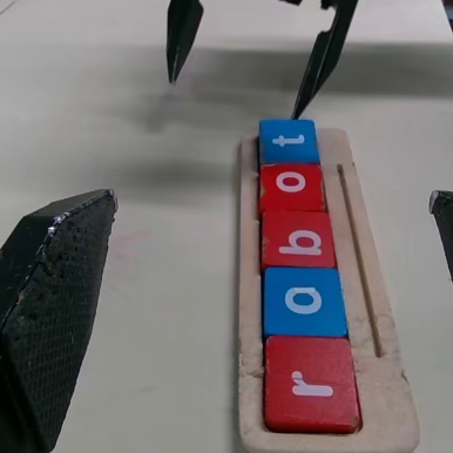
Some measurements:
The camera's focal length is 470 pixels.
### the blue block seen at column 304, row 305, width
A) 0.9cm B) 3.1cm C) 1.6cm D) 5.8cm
B

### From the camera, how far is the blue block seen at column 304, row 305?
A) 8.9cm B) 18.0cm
B

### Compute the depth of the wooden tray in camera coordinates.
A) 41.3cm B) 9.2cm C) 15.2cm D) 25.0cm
C

